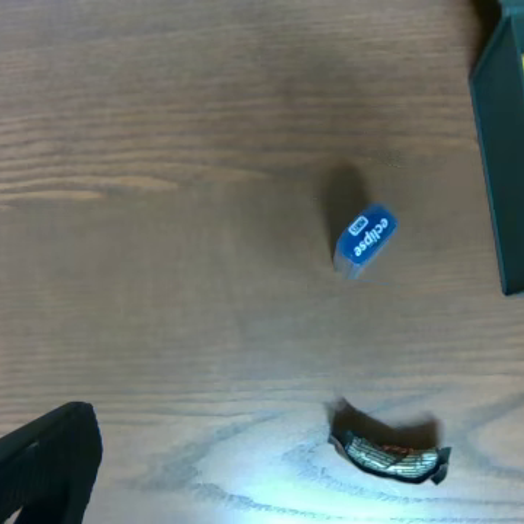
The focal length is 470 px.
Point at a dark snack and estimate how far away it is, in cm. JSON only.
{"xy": [415, 466], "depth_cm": 30.7}
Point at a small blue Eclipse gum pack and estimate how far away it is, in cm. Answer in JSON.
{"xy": [363, 239], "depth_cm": 28.6}
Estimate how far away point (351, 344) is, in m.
0.352
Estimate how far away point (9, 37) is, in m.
0.405
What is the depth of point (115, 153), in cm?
38.3
